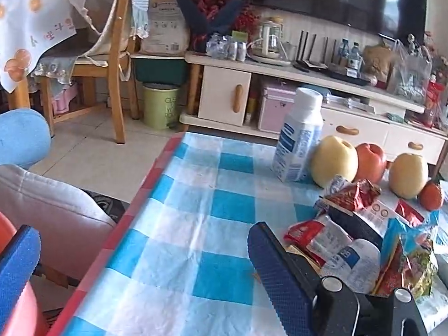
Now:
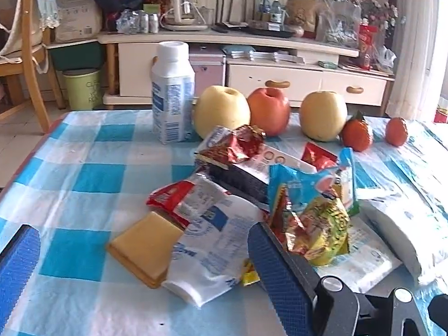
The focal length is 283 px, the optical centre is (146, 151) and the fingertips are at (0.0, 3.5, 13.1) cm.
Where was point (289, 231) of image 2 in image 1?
[403, 272]
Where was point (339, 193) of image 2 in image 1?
[432, 246]
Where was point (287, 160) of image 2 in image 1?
[390, 214]
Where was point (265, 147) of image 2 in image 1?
[375, 200]
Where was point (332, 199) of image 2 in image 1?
[428, 250]
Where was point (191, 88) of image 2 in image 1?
[318, 135]
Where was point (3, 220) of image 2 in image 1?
[144, 236]
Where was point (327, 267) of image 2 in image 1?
[416, 303]
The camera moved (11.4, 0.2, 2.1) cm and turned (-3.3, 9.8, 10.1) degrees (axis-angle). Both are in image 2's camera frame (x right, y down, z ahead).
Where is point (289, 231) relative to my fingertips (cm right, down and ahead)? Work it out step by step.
Match in image 1: (403, 272)
Lens distortion: too large to triangulate
Estimated depth ≈ 17.5 cm
Right of the camera ≈ 10.1 cm
Down from the camera ≈ 5.7 cm
From the fingertips = (right, down, depth) − fingertips = (10.1, 5.7, 17.5) − (0.0, 3.5, 13.1) = (10.1, 2.2, 4.4) cm
Between the fingers? no
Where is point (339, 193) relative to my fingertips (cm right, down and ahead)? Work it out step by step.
Match in image 1: (432, 246)
Lens distortion: too large to triangulate
Estimated depth ≈ 19.4 cm
Right of the camera ≈ 16.2 cm
Down from the camera ≈ 3.5 cm
From the fingertips = (right, down, depth) − fingertips = (16.2, 3.5, 19.4) − (0.0, 3.5, 13.1) = (16.2, 0.0, 6.3) cm
Between the fingers? no
